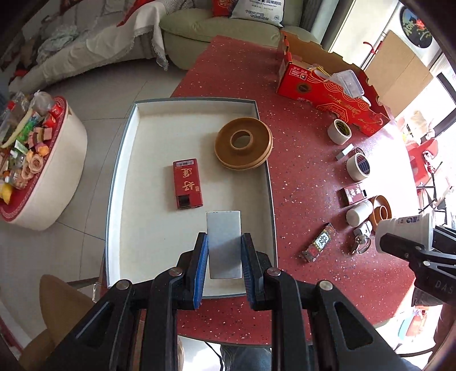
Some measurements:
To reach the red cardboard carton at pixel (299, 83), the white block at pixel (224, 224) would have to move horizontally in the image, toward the right.
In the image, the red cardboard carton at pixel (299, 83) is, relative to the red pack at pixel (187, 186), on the right.
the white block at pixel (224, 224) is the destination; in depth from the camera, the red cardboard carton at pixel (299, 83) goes closer
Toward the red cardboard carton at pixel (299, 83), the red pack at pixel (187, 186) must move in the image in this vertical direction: up.
